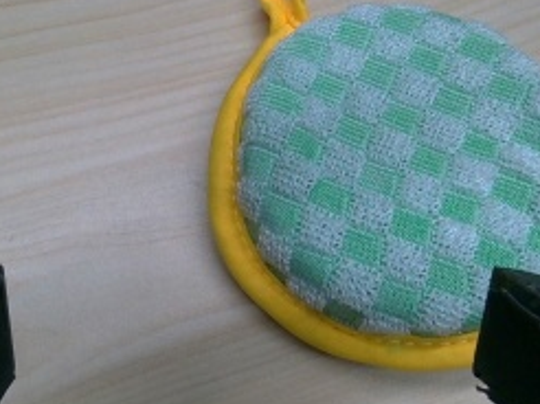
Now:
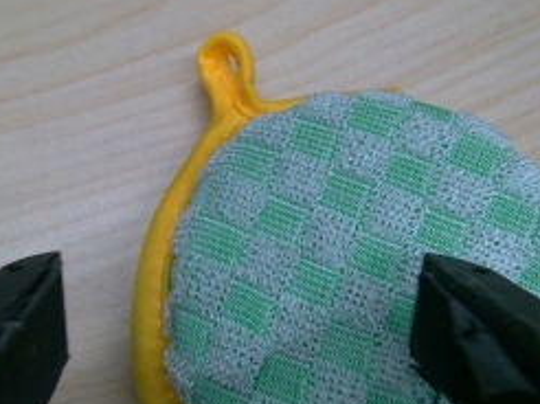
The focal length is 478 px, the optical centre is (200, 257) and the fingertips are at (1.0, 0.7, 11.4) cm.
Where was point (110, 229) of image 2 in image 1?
[187, 116]
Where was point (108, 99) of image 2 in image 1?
[185, 20]
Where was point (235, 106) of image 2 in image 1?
[289, 21]
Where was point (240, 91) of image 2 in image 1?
[293, 10]
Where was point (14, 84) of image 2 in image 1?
[107, 7]
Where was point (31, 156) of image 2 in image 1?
[122, 61]
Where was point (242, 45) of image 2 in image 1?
out of view
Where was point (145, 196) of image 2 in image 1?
[215, 93]
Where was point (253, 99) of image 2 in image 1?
[304, 15]
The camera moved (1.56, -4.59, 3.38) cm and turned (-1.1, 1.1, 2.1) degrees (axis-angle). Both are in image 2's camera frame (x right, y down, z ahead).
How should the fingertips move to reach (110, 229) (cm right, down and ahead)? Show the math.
Match in image 1: (187, 116)
Lens distortion: small
Without the rotation = (187, 116) rotated by (1.1, -1.1, -2.1) degrees = (172, 107)
Shift in y = 107 − 229 = -122 px
Pixels from centre = 107 − 257 = -150 px
Depth = (focal length × move down − pixels from centre × move ahead) / shift = (478 × (-4.59) − (-150) × 3.38) / (-122) = (-2194.02 − (-507)) / (-122) = -1687.02 / (-122) = 13.8 cm
Right of the camera = (x − centre x) × depth / focal length = (110 − 200) × 13.8 / 478 = -2.6 cm
Down from the camera = (y − centre y) × depth / focal length = (229 − 257) × 13.8 / 478 = -0.8 cm
Offset = (right, down, depth) − fingertips = (-2.6, -0.8, 13.8) − (1.0, 0.7, 11.4) = (-3.6, -1.5, 2.4) cm
Would closing now pinch that exact spot? no
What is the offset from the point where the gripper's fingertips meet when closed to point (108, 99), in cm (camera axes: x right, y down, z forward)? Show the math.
Match in image 1: (185, 20)
Lens distortion: small
Without the rotation = (185, 20) rotated by (1.1, -1.1, -2.1) degrees = (167, 9)
Shift in y = 9 − 99 = -90 px
Pixels from centre = 9 − 257 = -248 px
Depth = (focal length × move down − pixels from centre × move ahead) / shift = (478 × (-4.59) − (-248) × 3.38) / (-90) = (-2194.02 − (-838.24)) / (-90) = -1355.78 / (-90) = 15.1 cm
Right of the camera = (x − centre x) × depth / focal length = (108 − 200) × 15.1 / 478 = -2.9 cm
Down from the camera = (y − centre y) × depth / focal length = (99 − 257) × 15.1 / 478 = -5.0 cm
Offset = (right, down, depth) − fingertips = (-2.9, -5.0, 15.1) − (1.0, 0.7, 11.4) = (-3.9, -5.7, 3.7) cm
Would closing now pinch that exact spot? no
